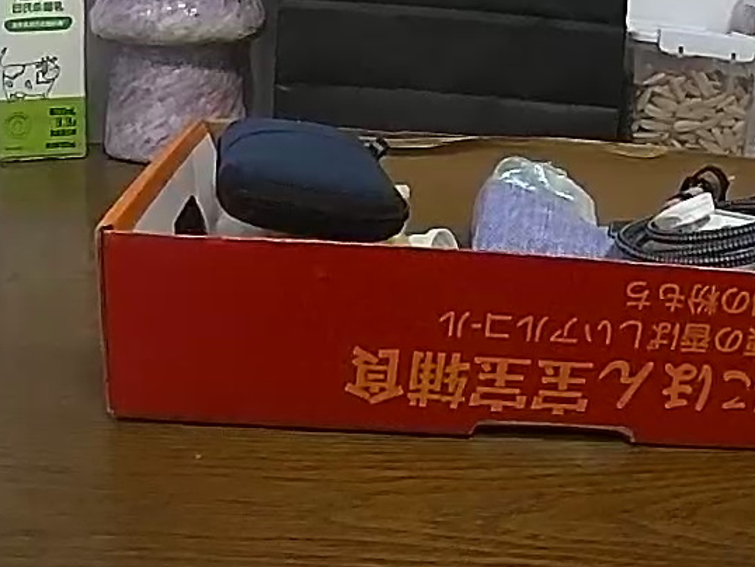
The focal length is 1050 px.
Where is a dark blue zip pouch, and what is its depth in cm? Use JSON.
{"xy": [310, 176], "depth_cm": 39.4}
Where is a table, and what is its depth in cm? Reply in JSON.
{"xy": [340, 562], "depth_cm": 31.3}
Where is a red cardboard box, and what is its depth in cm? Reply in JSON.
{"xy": [522, 369], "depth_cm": 37.1}
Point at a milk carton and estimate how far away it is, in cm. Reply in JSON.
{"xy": [38, 16], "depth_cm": 76.4}
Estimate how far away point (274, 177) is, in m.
0.39
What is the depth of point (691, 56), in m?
0.74
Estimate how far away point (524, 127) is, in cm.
76.3
